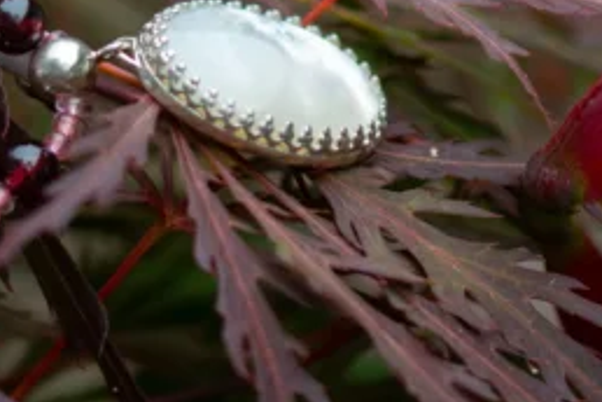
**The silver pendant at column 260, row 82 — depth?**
From the lens, the silver pendant at column 260, row 82 is about 24.2 cm away.

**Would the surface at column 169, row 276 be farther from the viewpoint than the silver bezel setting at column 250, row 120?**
Yes

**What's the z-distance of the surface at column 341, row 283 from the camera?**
The depth of the surface at column 341, row 283 is 22.9 cm.

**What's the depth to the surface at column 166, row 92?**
The surface at column 166, row 92 appears at a camera distance of 24.1 cm.

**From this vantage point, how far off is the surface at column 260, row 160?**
The estimated depth of the surface at column 260, row 160 from the camera is 24.6 cm.

